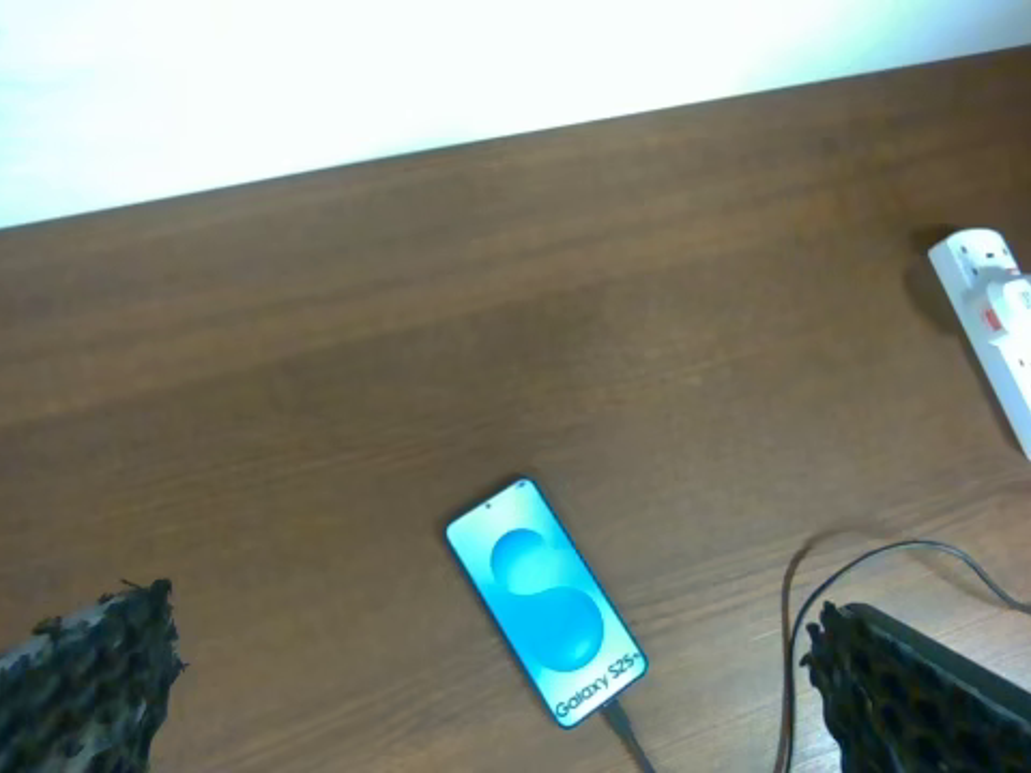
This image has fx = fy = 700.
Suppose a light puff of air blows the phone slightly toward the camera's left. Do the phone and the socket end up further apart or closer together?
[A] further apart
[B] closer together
[A] further apart
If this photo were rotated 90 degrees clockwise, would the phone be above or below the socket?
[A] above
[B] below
[A] above
